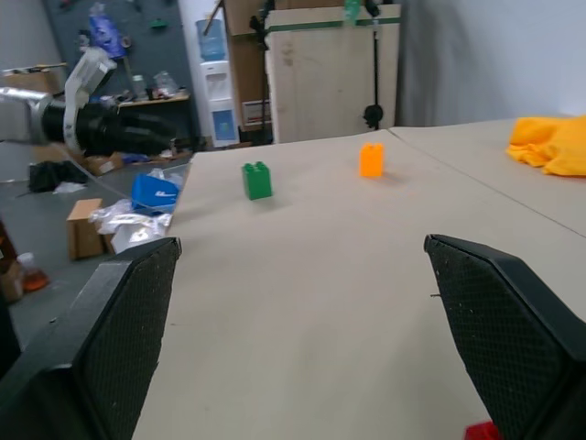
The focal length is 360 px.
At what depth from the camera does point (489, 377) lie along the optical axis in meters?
0.073

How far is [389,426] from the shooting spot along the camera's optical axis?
7.01 inches

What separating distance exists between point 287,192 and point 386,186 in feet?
0.449

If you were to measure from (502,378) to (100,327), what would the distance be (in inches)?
2.95

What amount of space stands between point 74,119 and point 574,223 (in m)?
0.527

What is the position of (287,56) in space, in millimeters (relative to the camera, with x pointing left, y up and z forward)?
(-1, 575, 1272)

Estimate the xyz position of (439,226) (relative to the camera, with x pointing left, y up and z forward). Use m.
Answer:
(-0.157, -0.008, 0.374)

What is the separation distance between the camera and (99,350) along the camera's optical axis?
0.193ft

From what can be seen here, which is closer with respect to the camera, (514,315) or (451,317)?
(514,315)

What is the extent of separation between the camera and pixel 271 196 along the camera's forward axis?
0.490 metres

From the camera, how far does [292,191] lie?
502mm

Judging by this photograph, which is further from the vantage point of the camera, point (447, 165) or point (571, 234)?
point (447, 165)

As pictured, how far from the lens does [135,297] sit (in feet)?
0.240

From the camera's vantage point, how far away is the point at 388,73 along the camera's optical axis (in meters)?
1.322

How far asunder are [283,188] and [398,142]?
0.304 m

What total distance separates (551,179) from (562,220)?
13.7 centimetres

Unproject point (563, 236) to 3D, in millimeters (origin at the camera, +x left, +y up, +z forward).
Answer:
(-260, -16, 336)

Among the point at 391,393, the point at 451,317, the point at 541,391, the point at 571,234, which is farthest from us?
the point at 571,234

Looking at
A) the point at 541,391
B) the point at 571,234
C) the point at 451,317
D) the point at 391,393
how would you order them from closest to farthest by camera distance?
the point at 541,391 → the point at 451,317 → the point at 391,393 → the point at 571,234

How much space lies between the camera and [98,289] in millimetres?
68

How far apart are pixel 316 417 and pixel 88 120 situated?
0.370 m

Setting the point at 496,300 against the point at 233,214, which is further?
the point at 233,214

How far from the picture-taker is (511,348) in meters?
0.067
